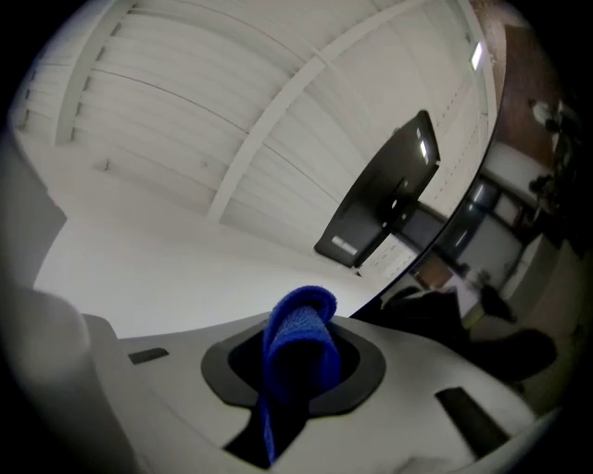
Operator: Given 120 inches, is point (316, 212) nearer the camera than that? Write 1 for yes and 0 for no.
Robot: 1
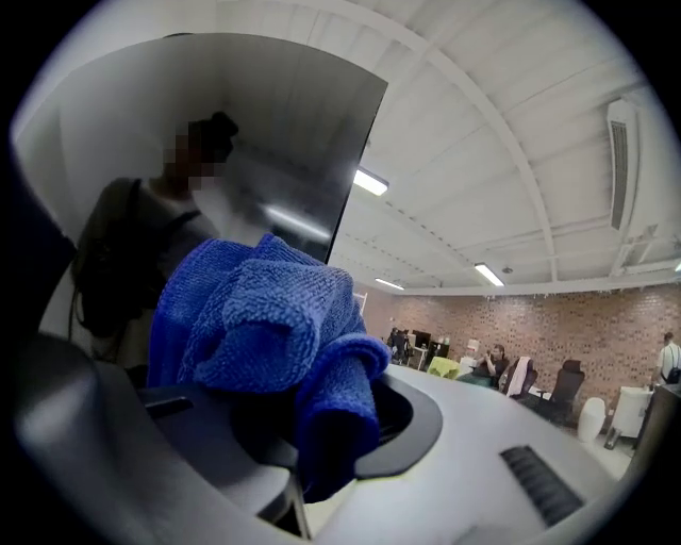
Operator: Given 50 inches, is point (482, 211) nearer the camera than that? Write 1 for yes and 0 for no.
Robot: 0
